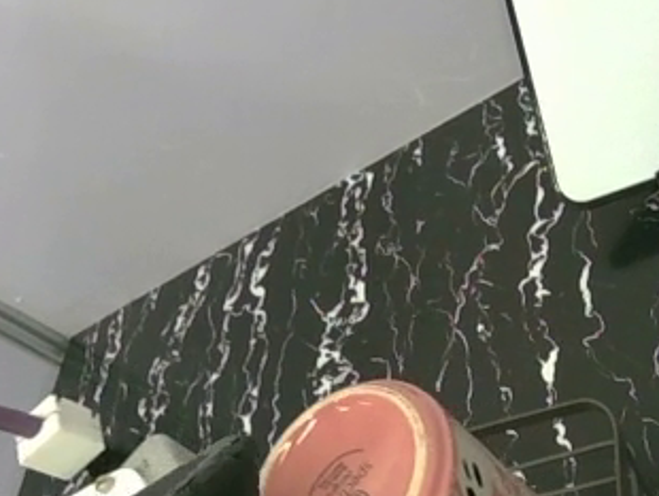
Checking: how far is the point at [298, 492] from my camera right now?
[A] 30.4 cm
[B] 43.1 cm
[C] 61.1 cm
A

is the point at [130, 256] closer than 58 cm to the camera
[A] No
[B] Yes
A

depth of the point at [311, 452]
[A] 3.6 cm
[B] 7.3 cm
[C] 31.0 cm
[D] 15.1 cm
C

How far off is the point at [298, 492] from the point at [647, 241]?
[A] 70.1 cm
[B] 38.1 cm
B

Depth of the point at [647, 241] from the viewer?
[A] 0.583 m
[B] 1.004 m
A

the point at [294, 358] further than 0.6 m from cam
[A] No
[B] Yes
B

